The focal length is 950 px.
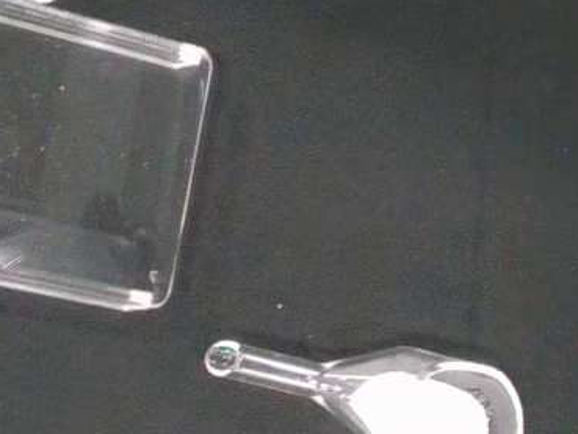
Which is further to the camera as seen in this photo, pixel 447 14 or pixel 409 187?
pixel 447 14

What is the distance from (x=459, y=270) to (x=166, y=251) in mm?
107

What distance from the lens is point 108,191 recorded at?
318 mm

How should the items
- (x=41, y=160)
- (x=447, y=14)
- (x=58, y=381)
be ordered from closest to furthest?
(x=58, y=381) < (x=41, y=160) < (x=447, y=14)

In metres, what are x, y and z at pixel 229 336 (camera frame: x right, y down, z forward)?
(-0.020, 0.039, 0.313)

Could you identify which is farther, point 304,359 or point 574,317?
point 574,317

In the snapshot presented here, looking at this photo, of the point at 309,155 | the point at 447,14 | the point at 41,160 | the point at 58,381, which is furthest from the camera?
the point at 447,14

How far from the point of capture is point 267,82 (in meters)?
0.35

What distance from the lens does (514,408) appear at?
31.5 centimetres

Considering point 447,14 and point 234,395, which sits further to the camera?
point 447,14

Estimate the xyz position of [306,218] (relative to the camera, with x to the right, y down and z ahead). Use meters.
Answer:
(0.006, 0.001, 0.336)

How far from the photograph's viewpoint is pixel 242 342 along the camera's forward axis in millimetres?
314

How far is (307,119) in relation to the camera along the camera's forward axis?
0.35 metres

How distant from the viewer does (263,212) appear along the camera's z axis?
0.33 m

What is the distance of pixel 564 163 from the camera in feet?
1.23

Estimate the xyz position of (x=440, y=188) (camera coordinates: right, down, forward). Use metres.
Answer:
(0.056, -0.010, 0.355)

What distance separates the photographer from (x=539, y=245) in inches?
14.11

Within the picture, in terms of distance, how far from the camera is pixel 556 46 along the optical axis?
1.290 feet

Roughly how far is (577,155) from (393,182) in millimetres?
80

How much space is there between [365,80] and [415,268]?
7.5 cm

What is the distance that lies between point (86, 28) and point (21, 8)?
0.074 feet

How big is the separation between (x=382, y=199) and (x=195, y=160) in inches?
2.74

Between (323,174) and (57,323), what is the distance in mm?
107
